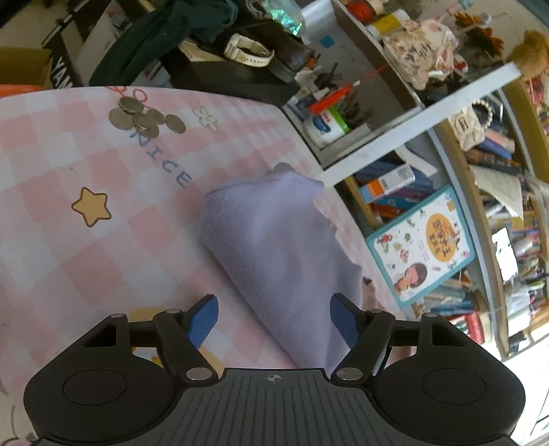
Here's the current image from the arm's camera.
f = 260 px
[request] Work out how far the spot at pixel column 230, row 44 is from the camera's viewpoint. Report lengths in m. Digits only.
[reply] 0.339
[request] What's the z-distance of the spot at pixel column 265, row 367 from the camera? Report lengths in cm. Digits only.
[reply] 17.2
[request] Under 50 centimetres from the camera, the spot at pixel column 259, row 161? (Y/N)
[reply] Y
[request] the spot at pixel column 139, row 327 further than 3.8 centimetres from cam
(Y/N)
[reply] Y
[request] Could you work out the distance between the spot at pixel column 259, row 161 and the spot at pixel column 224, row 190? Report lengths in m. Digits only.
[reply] 0.171
